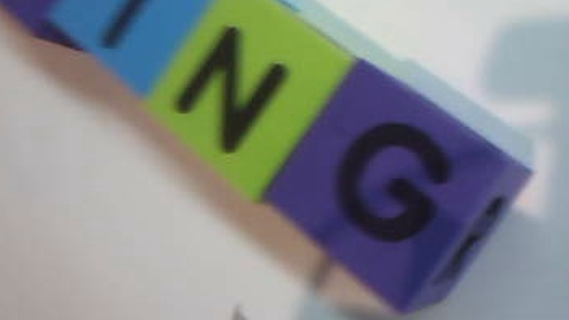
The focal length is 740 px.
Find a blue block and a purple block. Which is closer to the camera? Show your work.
Blue block: pixel (134, 0), depth ≈ 23.6 cm
Purple block: pixel (402, 192), depth ≈ 19.4 cm
Compare the depths: 19.4 < 23.6
Answer: purple block
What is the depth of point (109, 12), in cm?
23.9
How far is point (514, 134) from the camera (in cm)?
23.6
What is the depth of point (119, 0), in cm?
23.8
